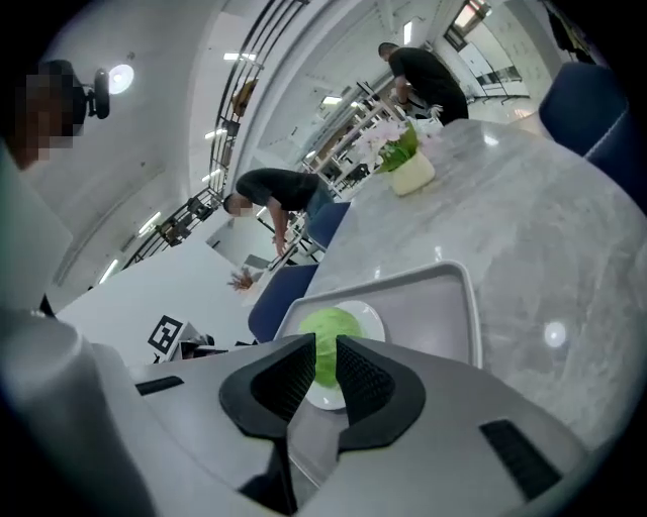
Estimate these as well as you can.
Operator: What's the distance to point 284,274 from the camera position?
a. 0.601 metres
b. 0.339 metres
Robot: a. 0.601 metres
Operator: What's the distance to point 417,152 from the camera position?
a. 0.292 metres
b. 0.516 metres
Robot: a. 0.292 metres
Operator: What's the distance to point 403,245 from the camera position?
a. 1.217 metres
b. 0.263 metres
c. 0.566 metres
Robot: b. 0.263 metres
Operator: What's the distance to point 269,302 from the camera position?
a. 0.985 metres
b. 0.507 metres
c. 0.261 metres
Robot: b. 0.507 metres
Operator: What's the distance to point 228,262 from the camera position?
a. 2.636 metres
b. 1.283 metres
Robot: a. 2.636 metres
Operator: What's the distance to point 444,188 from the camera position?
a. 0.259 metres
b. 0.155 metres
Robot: a. 0.259 metres
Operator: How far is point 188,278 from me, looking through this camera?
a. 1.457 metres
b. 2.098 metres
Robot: b. 2.098 metres
